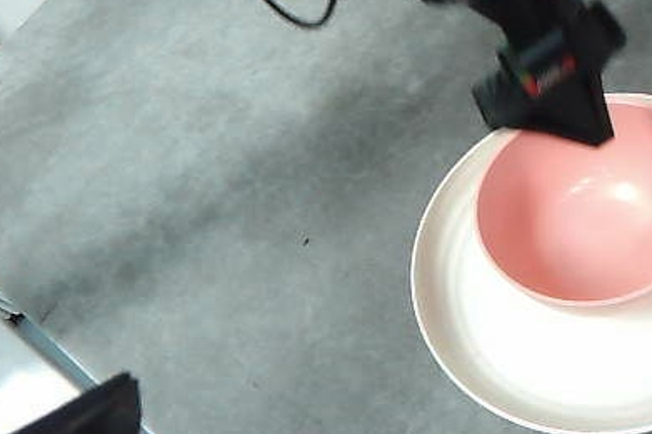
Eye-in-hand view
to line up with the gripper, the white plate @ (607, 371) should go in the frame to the left.
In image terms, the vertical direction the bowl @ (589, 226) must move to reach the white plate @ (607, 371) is down.
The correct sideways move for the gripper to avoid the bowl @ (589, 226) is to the left.
